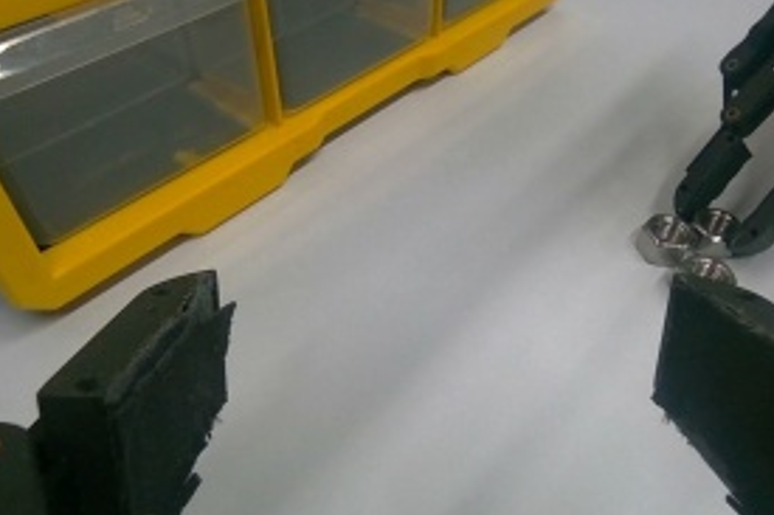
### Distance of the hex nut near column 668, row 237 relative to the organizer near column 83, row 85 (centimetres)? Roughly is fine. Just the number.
24

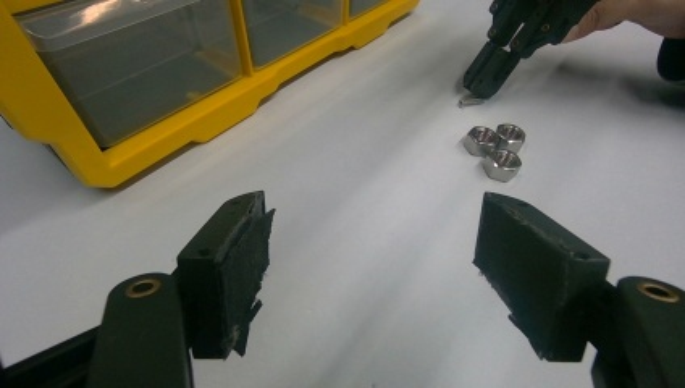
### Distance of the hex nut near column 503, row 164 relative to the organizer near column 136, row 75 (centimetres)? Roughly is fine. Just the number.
24

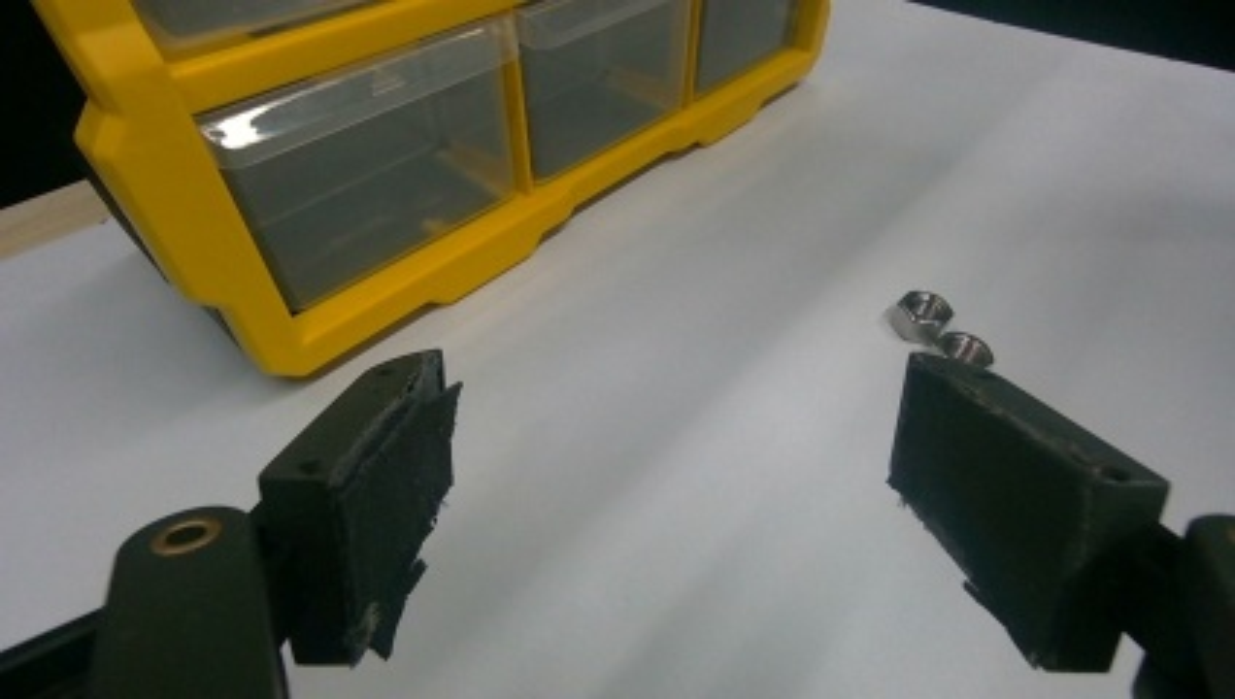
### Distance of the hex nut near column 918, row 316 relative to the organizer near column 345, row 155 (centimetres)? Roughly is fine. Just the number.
23

